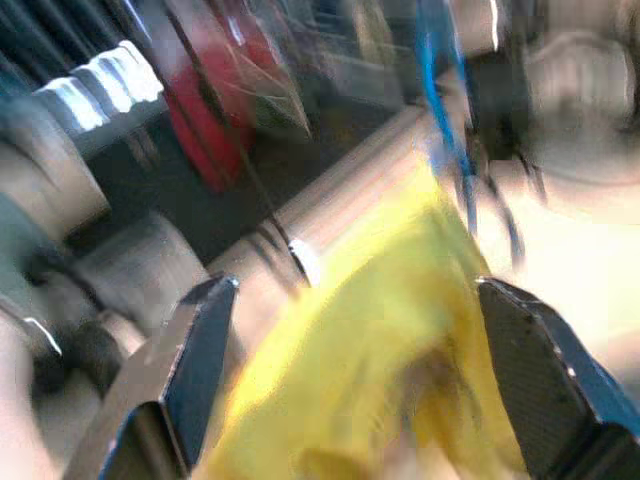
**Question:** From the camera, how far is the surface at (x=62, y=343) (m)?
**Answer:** about 0.875 meters

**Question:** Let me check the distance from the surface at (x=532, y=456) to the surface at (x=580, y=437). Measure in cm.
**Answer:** about 1.9 centimeters

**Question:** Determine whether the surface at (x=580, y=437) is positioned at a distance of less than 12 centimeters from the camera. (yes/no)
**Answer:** yes

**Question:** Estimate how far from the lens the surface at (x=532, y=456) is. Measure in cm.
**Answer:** about 8.4 centimeters

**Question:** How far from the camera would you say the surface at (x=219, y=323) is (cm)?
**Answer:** about 9.7 centimeters

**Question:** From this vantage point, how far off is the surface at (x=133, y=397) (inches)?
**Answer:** about 2.6 inches

